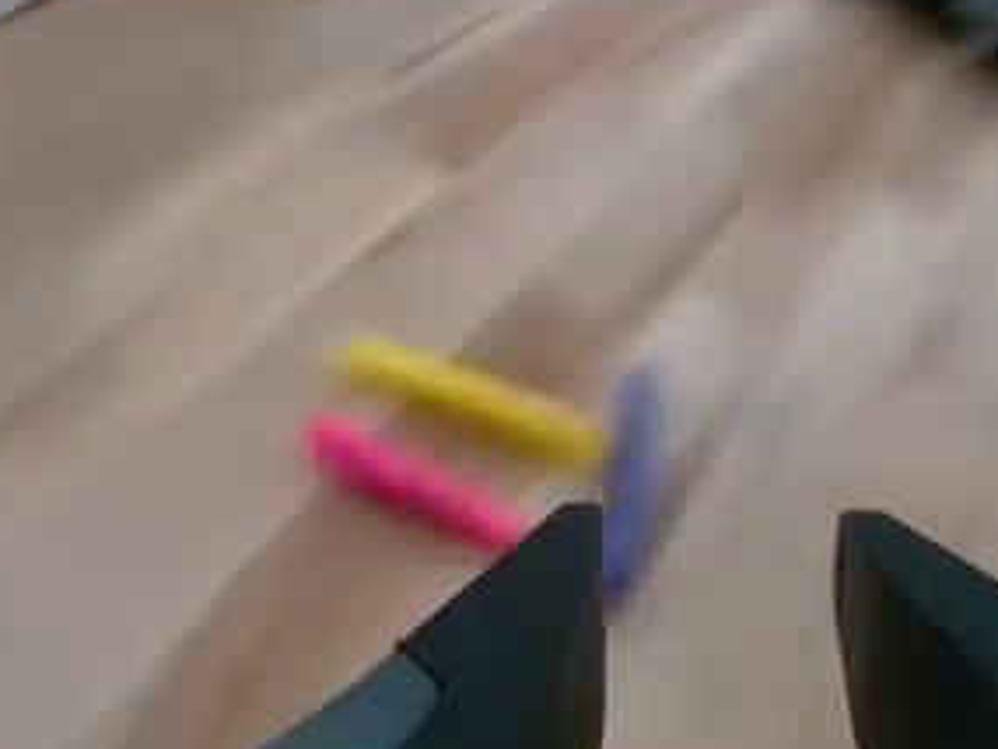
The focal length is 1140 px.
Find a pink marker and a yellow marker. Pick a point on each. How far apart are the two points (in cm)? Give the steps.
Pink marker: at (393, 477), depth: about 30.8 cm
Yellow marker: at (534, 425), depth: about 34.1 cm
Gap across the image: about 3.7 cm
Depth gap = 34.1 - 30.8 = 3.3 cm
Total distance = sqrt(gap across the image^2 + depth gap^2) = sqrt(3.7^2 + 3.3^2) = 5.0 cm
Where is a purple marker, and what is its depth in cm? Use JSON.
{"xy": [635, 460], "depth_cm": 35.8}
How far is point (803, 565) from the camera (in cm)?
36.3
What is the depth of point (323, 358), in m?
0.33
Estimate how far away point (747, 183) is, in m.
0.48
